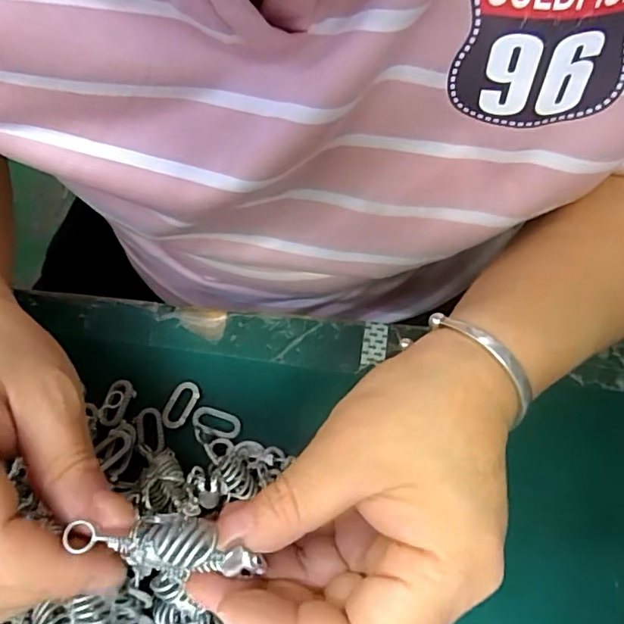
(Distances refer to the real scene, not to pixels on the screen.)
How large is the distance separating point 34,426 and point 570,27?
8.26 inches

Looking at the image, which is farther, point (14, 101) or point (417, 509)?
point (14, 101)

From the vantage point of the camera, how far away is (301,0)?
17.0 cm

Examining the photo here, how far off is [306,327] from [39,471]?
0.152 metres

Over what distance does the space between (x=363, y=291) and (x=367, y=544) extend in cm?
22.1

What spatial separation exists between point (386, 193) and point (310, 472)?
0.126m

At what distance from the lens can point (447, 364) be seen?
0.574 ft

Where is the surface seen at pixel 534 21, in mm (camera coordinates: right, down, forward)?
(68, -88, 161)

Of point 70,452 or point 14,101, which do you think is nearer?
point 70,452

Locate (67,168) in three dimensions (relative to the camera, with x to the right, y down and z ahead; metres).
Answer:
(-0.102, -0.060, 0.220)

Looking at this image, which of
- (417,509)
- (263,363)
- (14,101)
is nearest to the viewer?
(417,509)

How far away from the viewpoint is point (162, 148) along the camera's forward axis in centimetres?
21.4

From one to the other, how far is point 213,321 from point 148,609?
0.139 meters

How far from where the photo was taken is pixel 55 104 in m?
0.200

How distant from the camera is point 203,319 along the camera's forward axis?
29.1 centimetres

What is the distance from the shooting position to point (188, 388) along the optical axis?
10.79 inches

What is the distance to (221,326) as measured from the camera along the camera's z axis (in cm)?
29.0

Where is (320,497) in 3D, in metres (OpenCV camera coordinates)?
(0.003, 0.057, 0.162)

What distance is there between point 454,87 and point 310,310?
203 millimetres

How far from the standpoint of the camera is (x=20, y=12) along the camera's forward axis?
17.3cm

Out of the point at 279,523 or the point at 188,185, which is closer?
the point at 279,523

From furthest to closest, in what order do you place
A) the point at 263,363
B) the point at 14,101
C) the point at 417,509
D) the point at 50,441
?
the point at 263,363, the point at 14,101, the point at 50,441, the point at 417,509

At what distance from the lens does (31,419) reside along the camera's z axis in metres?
0.172
